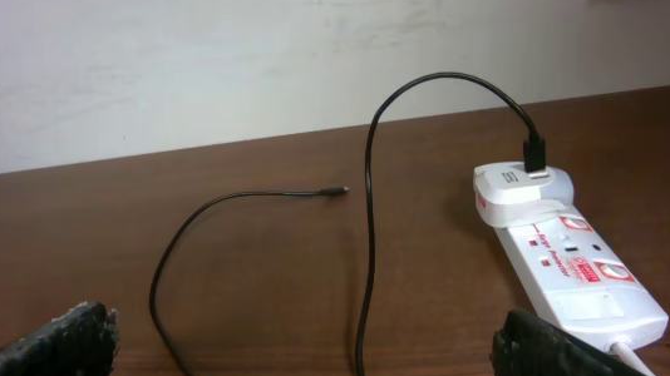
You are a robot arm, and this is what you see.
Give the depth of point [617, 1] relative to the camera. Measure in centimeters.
Around 54.2 cm.
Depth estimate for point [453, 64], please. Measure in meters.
I'd say 0.579 m.
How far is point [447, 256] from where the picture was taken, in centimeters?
About 36.0 cm.
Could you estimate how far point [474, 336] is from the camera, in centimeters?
About 28.8 cm.
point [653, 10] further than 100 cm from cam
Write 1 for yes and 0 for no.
0
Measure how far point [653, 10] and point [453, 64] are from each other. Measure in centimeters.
roughly 25.7 cm
